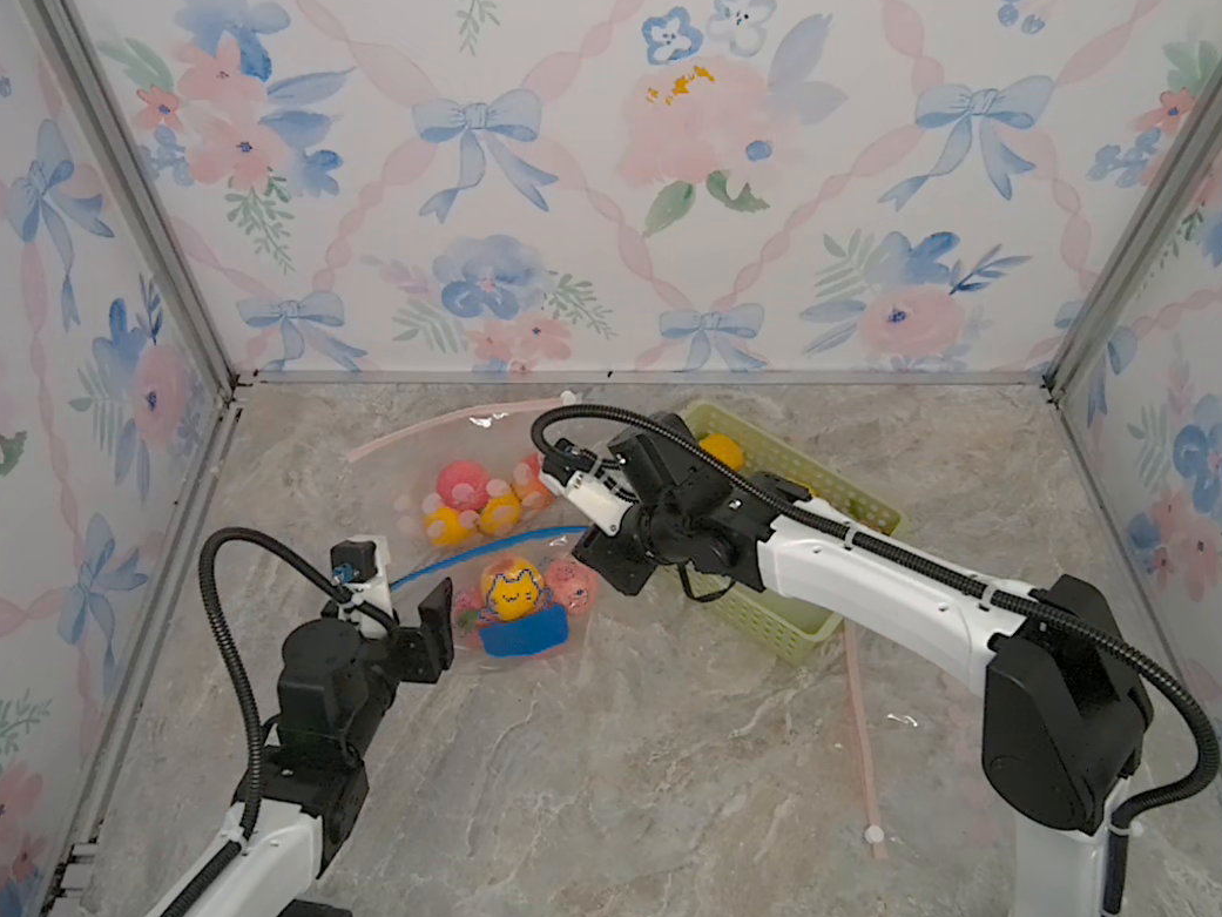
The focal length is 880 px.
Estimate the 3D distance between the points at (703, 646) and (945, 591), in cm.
45.8
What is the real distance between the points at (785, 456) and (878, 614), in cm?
50.6
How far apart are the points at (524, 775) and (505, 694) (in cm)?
9.0
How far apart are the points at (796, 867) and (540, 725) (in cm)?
28.4
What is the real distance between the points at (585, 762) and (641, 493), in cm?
33.2
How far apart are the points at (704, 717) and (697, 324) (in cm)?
53.8
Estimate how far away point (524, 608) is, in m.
0.904
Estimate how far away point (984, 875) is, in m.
0.825
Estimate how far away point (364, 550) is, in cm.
72.4
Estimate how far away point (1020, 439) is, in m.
1.165
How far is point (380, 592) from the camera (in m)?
0.741
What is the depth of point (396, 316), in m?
1.182
